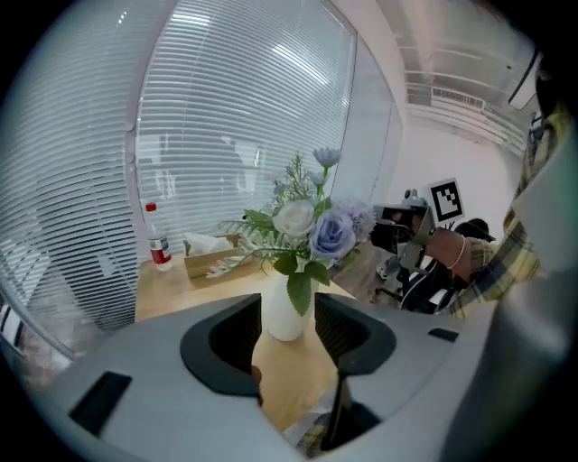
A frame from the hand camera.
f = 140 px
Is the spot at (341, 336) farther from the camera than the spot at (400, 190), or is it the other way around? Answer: spot at (400, 190)
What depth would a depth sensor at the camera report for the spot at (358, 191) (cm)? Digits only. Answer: 131.5
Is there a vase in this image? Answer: yes
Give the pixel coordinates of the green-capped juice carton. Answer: not in the image
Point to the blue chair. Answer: no blue chair visible
